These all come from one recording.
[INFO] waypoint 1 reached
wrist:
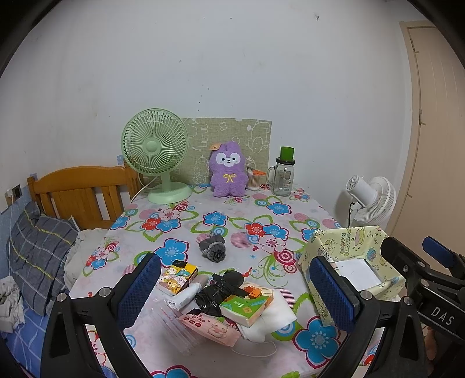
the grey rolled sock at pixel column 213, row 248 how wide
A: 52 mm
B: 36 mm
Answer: A
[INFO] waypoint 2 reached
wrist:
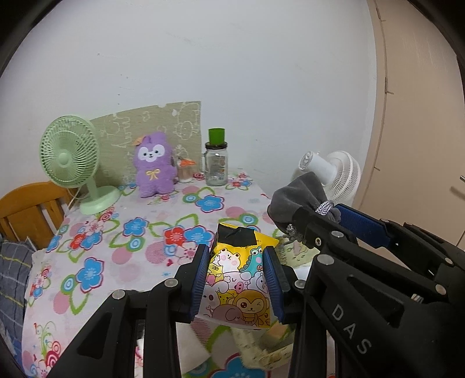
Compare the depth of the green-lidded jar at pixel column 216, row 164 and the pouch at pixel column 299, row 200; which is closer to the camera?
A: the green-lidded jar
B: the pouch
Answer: B
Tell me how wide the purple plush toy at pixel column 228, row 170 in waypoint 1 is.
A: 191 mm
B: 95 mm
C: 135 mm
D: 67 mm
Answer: C
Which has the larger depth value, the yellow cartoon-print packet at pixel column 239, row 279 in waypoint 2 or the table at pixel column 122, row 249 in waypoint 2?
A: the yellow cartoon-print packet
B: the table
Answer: B
